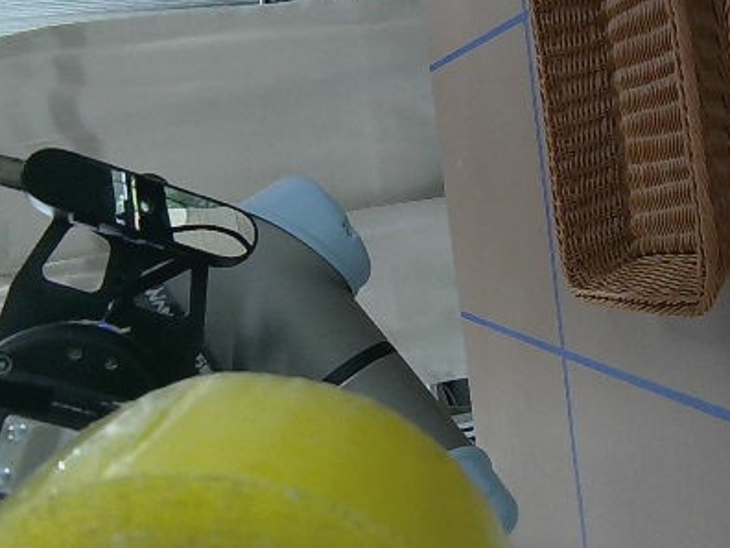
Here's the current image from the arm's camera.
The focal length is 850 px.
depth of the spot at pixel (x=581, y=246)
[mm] 788
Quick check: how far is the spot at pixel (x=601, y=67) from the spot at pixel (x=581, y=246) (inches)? 6.6
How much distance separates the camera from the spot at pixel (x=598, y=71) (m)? 0.776
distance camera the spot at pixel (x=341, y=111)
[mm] 1890
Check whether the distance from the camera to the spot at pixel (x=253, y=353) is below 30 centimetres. no
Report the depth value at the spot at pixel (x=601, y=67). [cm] 77.5
